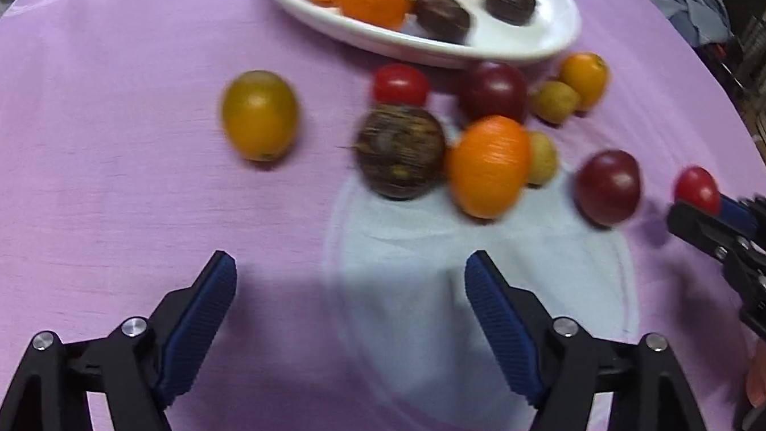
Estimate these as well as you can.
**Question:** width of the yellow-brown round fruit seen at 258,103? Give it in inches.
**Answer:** Approximately 1.3 in.

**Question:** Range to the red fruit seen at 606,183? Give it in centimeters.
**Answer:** Approximately 13.4 cm.

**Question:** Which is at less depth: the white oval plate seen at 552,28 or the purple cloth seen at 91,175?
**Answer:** The purple cloth.

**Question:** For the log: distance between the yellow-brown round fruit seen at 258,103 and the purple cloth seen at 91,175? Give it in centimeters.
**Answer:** Approximately 10.3 cm.

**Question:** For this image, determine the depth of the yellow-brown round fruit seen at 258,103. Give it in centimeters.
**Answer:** Approximately 13.9 cm.

